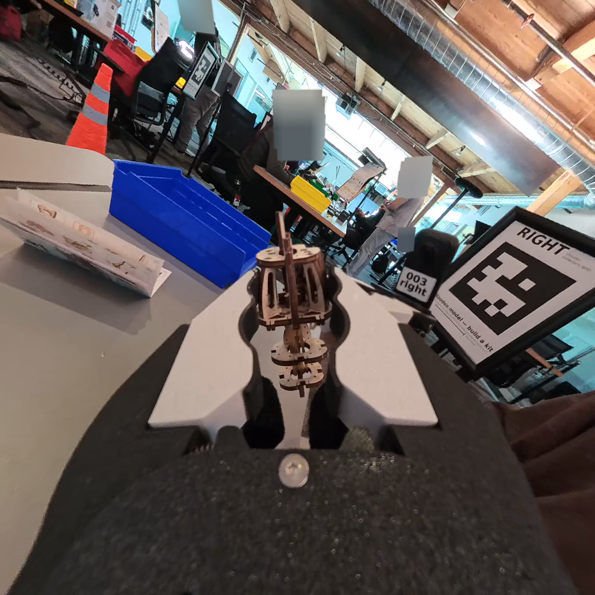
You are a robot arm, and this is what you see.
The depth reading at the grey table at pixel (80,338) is 0.28 meters.
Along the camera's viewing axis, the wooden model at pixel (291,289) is 0.12 meters out.
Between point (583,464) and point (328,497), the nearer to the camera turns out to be point (328,497).
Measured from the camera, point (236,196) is 2.04 meters away.
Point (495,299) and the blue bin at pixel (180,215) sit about 0.66 meters from each other.
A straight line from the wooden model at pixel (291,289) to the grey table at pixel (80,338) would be 0.29 meters long.
